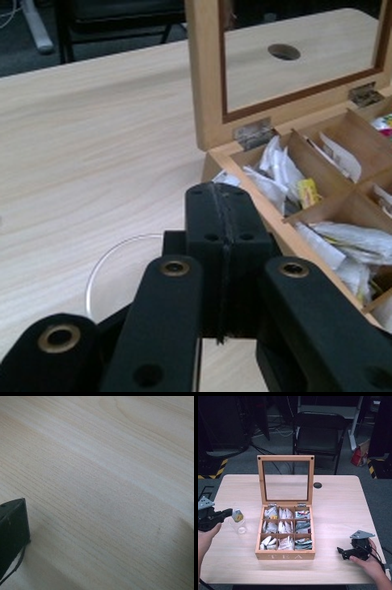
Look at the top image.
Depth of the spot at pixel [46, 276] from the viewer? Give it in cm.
27.3 cm
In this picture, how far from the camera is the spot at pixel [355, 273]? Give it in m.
0.236 m
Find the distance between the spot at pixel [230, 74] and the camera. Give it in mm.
270 mm
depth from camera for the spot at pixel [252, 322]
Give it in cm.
8.6 cm
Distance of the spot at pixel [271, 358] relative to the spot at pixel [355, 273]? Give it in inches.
7.3 in
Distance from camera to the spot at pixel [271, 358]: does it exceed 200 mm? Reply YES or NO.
NO
